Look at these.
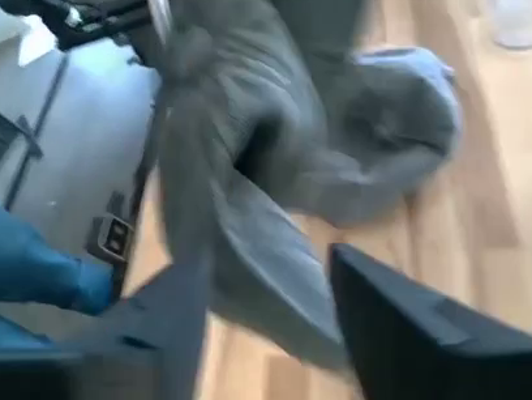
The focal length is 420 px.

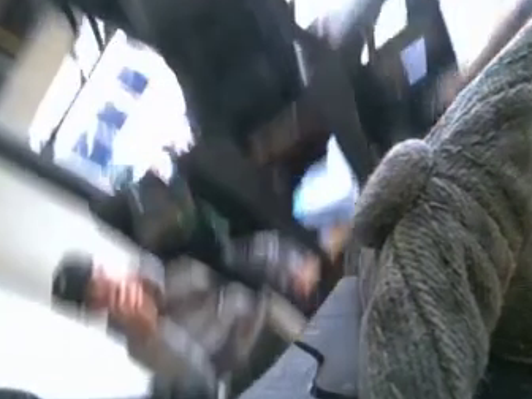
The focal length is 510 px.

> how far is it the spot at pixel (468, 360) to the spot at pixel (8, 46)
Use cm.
379.3 cm
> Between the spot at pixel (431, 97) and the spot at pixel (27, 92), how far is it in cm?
365.1 cm
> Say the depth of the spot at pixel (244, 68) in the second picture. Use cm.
24.8 cm
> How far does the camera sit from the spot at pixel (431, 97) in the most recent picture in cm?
25.4 cm
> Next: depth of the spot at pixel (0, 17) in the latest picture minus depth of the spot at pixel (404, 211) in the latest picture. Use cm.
323.5 cm
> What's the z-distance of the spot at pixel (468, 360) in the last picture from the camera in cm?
6.3 cm
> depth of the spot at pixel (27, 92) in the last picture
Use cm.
347.7 cm
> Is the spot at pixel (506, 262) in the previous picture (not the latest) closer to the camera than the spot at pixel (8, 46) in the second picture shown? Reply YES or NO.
YES
